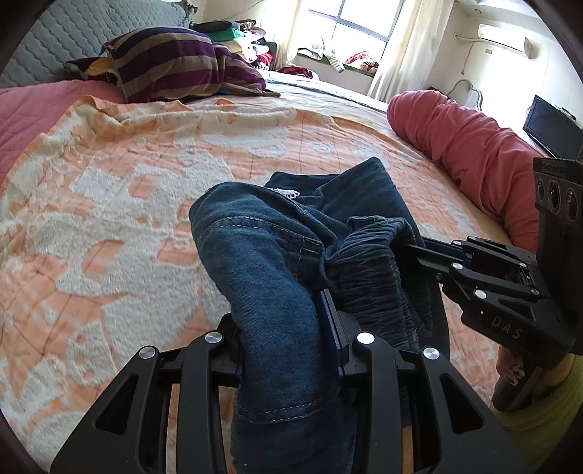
how far away is the jeans @ column 277, row 277 from the camera in this shot
(in mm) A rough figure will do. Reply in plain English.
It's about 100 mm away.
Give me the range from the camera to point column 158, row 267. (in mm) A rough figure will do. Reply in plain English.
Looks like 192 mm.
For point column 308, row 285 and point column 360, row 91, which is farther from the camera? Reply in plain English.
That's point column 360, row 91.
If I'm looking through this camera, how far away is point column 325, row 87 in mm? A rough figure will do. Reply in plain English.
About 1148 mm from the camera.
How far are the jeans @ column 277, row 277 and point column 351, row 104 from each other in mm? A rough figure will do. Reply in plain English.
Approximately 1134 mm.
